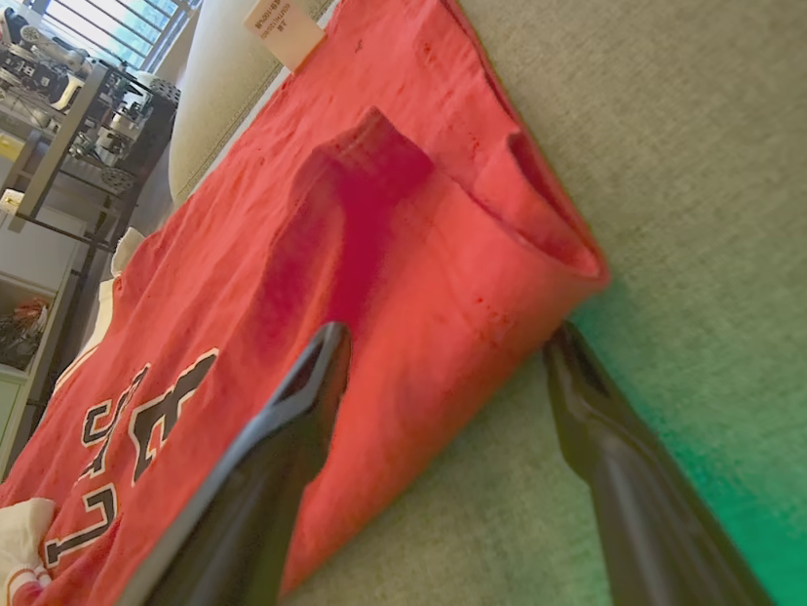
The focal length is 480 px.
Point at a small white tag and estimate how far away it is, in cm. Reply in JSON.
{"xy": [278, 21], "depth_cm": 23.1}
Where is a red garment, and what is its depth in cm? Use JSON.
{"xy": [378, 219], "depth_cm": 13.0}
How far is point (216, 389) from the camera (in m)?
0.15
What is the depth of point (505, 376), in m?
0.10
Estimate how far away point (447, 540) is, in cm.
10.9
